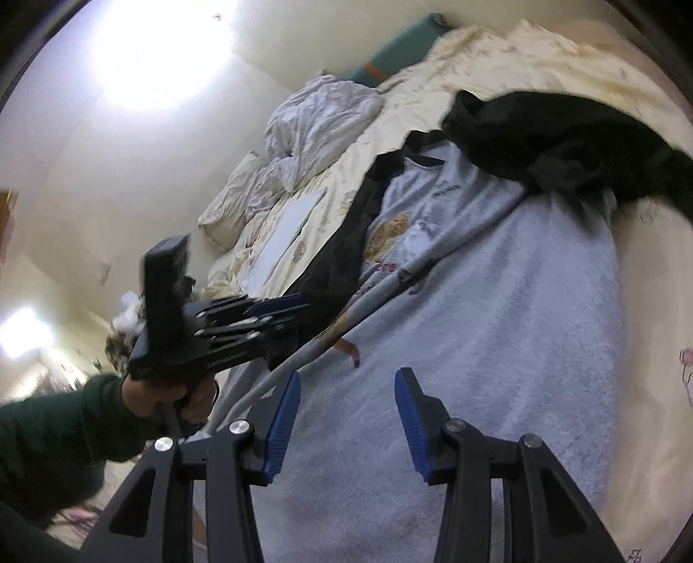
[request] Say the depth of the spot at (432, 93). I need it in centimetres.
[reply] 50.2cm
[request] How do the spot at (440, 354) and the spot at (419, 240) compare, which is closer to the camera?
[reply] the spot at (440, 354)
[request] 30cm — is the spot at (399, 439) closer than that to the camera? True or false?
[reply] true
